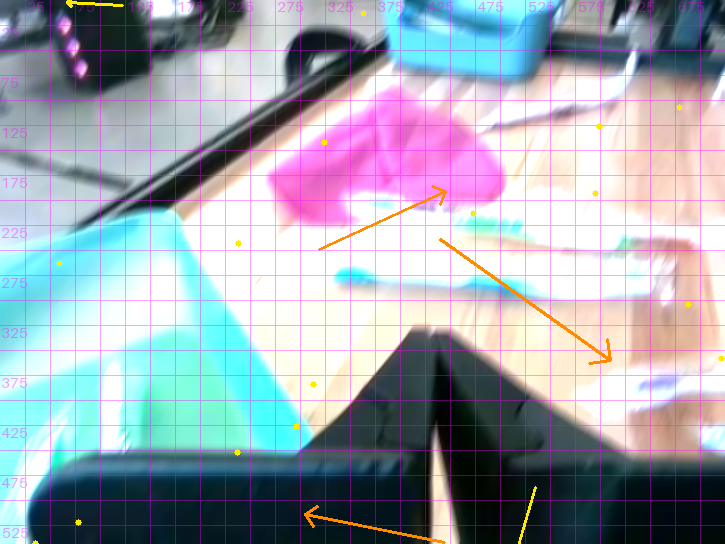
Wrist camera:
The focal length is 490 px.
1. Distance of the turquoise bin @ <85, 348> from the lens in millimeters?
255 millimeters
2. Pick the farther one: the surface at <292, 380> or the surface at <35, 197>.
the surface at <35, 197>
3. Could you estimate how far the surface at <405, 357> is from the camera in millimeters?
90 millimeters
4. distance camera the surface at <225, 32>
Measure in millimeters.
4360 millimeters
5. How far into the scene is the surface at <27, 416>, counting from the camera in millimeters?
234 millimeters
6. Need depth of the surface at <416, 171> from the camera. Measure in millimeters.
393 millimeters
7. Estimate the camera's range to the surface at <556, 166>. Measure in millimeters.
402 millimeters
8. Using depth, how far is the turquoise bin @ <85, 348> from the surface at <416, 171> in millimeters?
260 millimeters
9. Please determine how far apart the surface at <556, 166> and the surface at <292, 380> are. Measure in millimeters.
291 millimeters
